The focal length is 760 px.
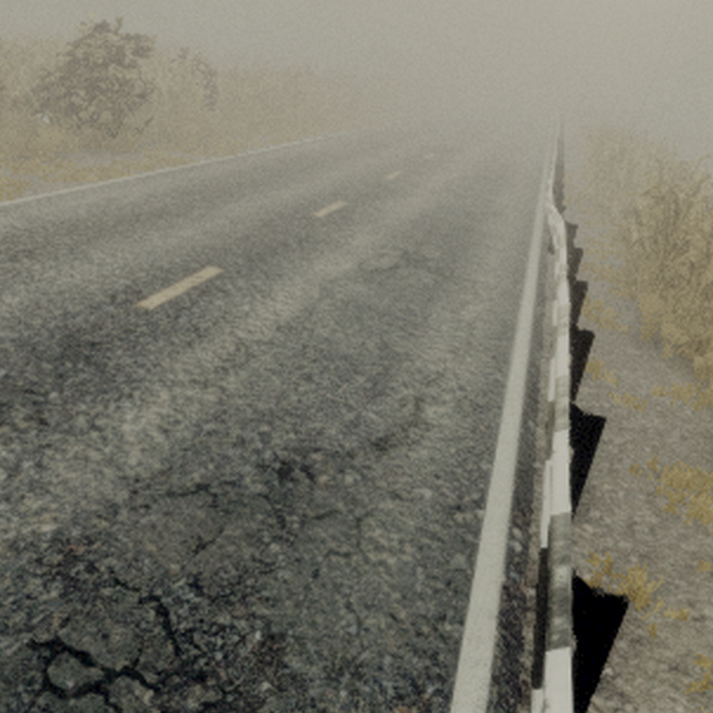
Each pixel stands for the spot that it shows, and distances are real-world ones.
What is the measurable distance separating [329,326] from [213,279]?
5.32 ft

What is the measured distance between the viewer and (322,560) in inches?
164

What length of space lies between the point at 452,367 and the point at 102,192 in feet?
24.4

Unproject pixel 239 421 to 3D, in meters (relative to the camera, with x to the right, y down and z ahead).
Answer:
(-0.85, 0.50, 5.54)

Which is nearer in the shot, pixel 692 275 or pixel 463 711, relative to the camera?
pixel 463 711

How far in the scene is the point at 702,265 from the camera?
9.94 metres

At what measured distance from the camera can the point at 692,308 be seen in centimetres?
1012

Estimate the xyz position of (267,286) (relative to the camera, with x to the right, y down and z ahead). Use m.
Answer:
(-0.98, -0.73, 8.72)

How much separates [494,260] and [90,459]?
28.7ft

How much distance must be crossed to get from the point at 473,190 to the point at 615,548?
15022 millimetres

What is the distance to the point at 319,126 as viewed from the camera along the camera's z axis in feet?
97.4

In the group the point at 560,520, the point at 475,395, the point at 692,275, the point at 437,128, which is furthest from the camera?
the point at 437,128

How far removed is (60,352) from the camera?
6135 millimetres

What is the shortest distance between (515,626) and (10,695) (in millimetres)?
2556

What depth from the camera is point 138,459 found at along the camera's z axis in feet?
15.8

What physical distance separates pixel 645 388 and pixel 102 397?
581 centimetres

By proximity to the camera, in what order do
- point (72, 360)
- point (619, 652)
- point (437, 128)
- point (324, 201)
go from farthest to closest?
point (437, 128) > point (324, 201) > point (72, 360) > point (619, 652)

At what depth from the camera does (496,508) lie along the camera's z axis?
5.11m

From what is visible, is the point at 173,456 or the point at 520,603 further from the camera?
the point at 173,456

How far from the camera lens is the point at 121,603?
3.58m

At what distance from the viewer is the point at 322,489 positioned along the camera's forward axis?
488 cm

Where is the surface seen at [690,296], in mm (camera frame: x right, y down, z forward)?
(4477, -751, 10095)

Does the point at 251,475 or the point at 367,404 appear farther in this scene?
the point at 367,404
